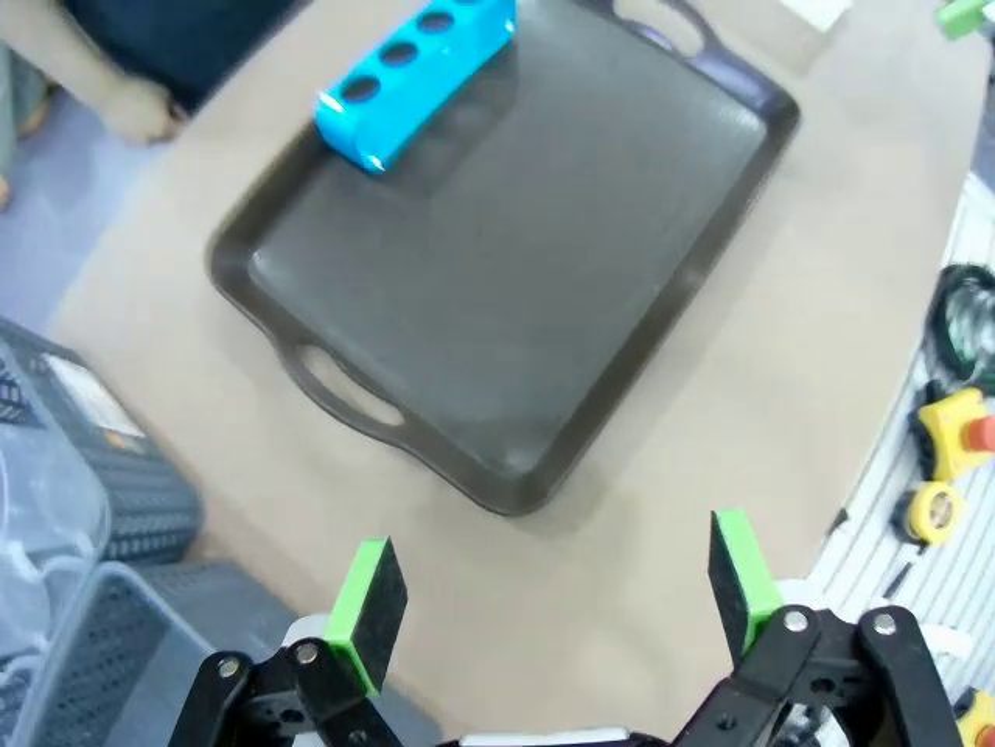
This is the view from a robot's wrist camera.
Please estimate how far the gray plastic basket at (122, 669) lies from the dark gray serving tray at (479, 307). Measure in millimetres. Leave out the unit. 366
